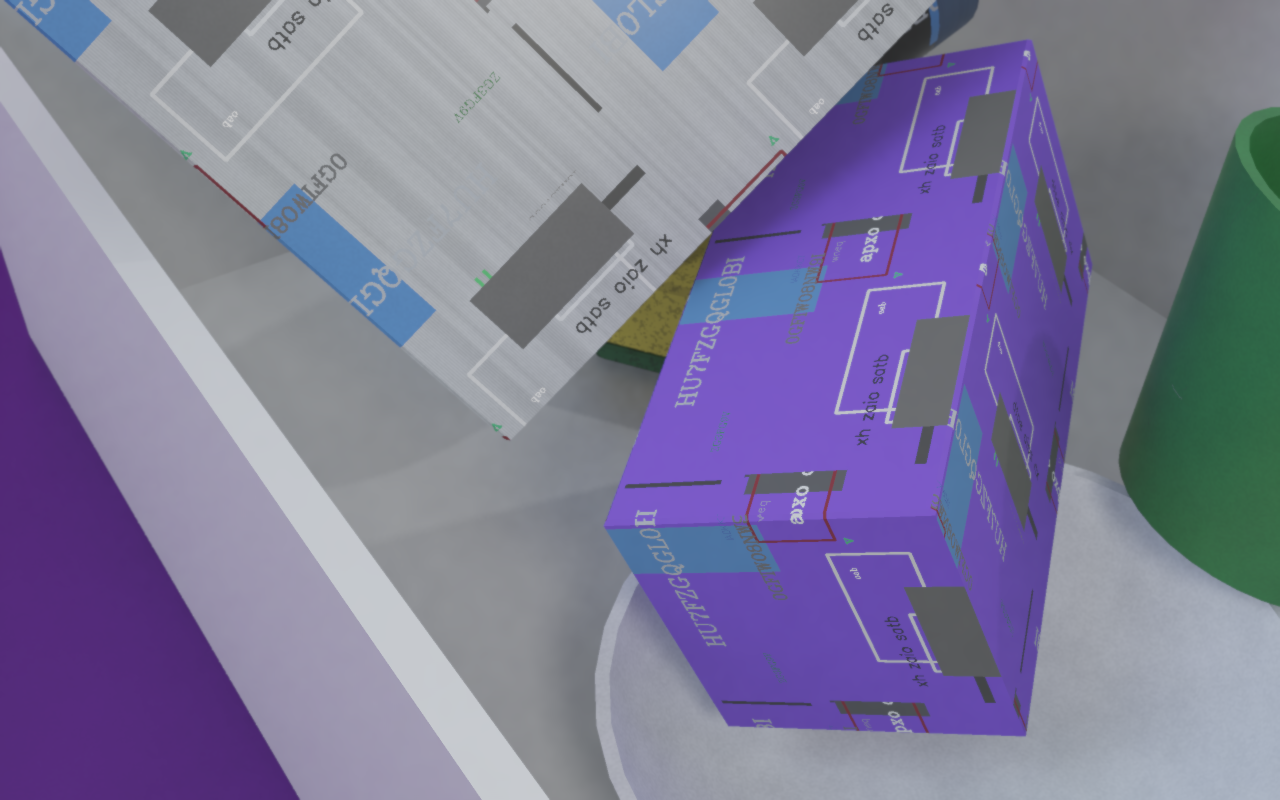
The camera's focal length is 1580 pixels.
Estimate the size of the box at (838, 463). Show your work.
Physical size ≈ 15.0 cm
Opposite edges: (801, 728), (895, 62)
Size in pixels = √((895 − 801)² + (728 − 62)²) = 673 px
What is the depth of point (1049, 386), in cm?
34.0
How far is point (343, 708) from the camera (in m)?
0.270
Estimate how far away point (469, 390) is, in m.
0.323
